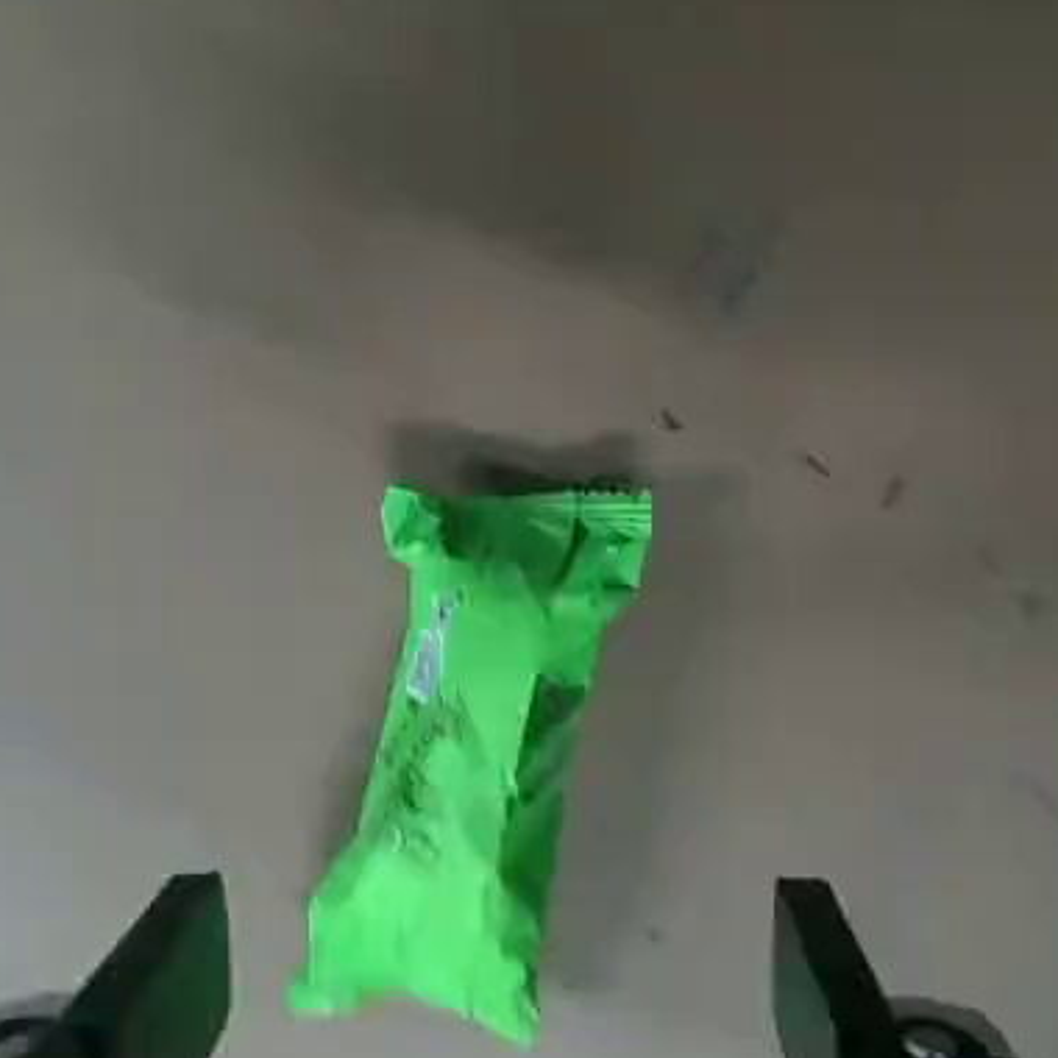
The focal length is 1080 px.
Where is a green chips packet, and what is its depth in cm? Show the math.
Location: (430, 909)
Endpoints: (424, 1002), (521, 496)
Apparent size = √((521 − 424)² + (1002 − 496)²) = 515 px
Physical size ≈ 11.2 cm
Depth = focal length × physical size ÷ apparent size = 1080 × 11.2 ÷ 515 = 23.5 cm
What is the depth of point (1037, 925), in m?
0.253
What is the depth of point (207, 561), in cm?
26.1
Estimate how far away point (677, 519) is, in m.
0.259
